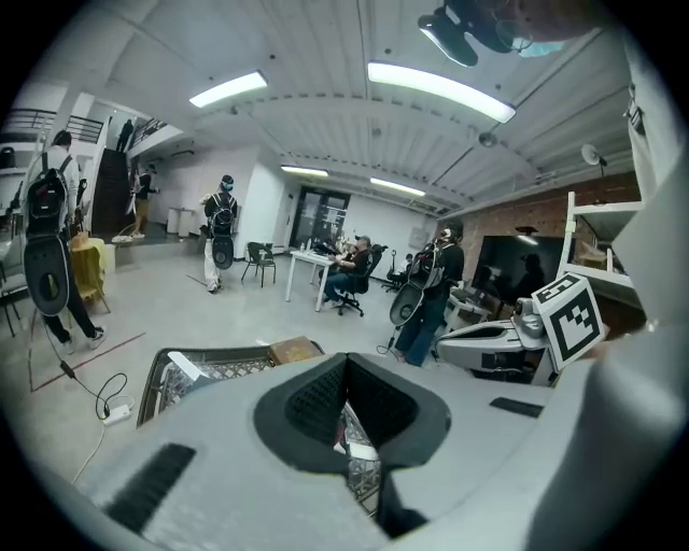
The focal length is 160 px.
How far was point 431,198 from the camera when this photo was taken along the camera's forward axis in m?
3.782

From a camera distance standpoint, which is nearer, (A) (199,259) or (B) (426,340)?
(B) (426,340)

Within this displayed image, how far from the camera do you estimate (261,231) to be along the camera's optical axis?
4100 mm

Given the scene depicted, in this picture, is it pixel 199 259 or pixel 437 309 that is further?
pixel 199 259

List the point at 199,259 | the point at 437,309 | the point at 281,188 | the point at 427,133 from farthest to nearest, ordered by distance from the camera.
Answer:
the point at 281,188 → the point at 199,259 → the point at 427,133 → the point at 437,309

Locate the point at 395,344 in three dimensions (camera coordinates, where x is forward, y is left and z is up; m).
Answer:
(1.879, -0.629, -0.869)

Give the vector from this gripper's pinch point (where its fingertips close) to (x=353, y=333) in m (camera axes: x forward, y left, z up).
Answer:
(1.910, -0.104, -0.694)

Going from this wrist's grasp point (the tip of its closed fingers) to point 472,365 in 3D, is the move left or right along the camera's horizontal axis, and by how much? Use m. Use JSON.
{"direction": "right", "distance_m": 0.129}

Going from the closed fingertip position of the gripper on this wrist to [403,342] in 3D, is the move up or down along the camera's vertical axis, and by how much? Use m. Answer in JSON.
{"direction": "down", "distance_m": 0.746}

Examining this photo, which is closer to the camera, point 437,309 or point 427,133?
point 437,309

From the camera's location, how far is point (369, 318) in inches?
99.95

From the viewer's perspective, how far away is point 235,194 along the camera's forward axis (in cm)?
320.8

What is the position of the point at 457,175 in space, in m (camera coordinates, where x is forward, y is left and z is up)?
(2.464, -2.143, 1.903)

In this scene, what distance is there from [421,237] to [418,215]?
0.653m

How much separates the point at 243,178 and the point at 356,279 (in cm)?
355.0

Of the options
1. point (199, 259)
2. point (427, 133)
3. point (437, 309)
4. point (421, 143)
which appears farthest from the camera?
point (199, 259)

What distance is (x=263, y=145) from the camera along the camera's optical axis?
3.036 metres

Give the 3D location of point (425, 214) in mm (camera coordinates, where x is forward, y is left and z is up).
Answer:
(4389, -2406, 1804)

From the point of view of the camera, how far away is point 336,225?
480.8cm

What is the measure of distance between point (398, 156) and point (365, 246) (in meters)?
1.914

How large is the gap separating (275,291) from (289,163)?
337.0 cm

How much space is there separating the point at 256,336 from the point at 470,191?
14.914 feet

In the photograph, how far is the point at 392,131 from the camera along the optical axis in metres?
1.931

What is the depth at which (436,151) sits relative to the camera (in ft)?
6.635

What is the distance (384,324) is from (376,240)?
2.865 meters

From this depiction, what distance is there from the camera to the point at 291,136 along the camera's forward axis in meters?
2.577

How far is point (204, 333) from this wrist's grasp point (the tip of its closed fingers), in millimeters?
1814
